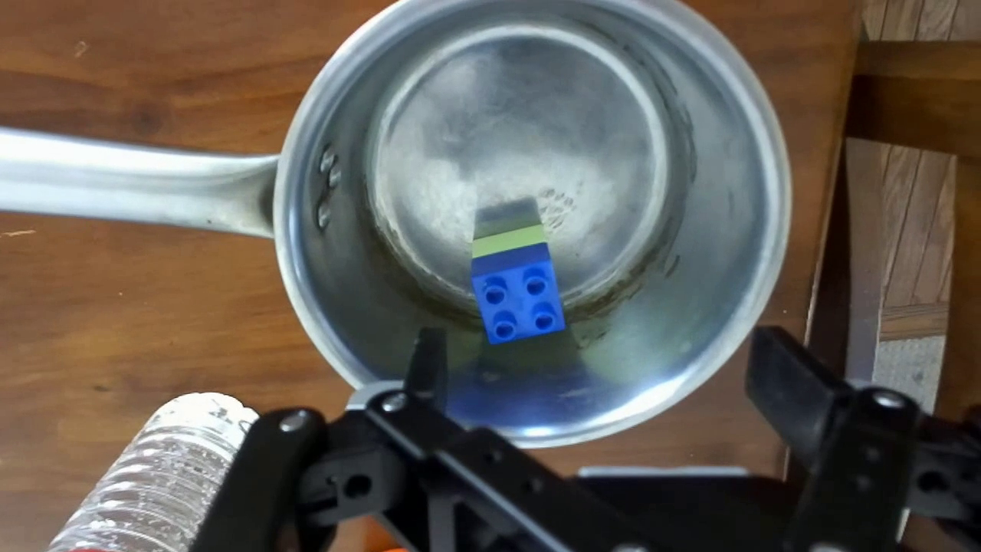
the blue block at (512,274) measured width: 30mm
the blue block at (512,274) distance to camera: 205mm
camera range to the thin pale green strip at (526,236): 227mm
